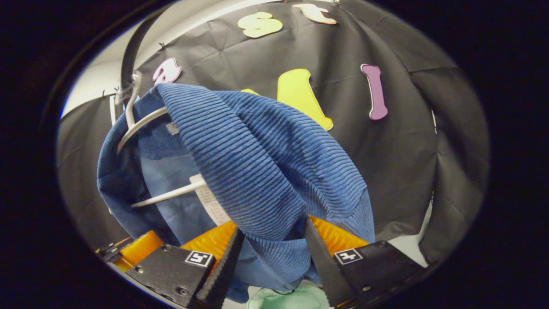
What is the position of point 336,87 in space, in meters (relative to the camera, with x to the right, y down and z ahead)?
(0.228, -0.283, 0.455)

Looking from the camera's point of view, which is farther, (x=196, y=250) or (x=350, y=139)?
(x=350, y=139)

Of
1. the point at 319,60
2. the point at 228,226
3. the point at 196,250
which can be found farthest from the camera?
the point at 319,60

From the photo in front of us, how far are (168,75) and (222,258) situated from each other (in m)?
0.828

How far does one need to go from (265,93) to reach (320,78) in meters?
0.213

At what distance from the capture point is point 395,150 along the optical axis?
512 millimetres

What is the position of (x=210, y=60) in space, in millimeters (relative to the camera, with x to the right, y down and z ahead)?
(-268, -462, 457)

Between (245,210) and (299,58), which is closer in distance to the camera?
(245,210)

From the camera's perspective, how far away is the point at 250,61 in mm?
454

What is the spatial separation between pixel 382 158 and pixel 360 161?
0.419ft

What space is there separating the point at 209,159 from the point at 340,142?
526 mm

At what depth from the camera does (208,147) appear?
84mm

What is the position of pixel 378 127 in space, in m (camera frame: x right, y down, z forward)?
(0.434, -0.133, 0.489)

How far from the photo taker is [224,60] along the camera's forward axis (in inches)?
17.99

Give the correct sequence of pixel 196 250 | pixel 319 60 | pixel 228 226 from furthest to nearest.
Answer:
pixel 319 60 → pixel 228 226 → pixel 196 250

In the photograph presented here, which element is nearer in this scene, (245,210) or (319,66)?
(245,210)

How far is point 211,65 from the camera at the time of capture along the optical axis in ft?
1.519

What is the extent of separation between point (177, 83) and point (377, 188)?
1123mm

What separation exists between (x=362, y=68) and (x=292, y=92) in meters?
0.332

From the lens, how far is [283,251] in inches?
4.21

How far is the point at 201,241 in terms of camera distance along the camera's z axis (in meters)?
0.082

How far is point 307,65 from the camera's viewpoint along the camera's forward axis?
0.443m

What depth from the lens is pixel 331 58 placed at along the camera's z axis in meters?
0.425
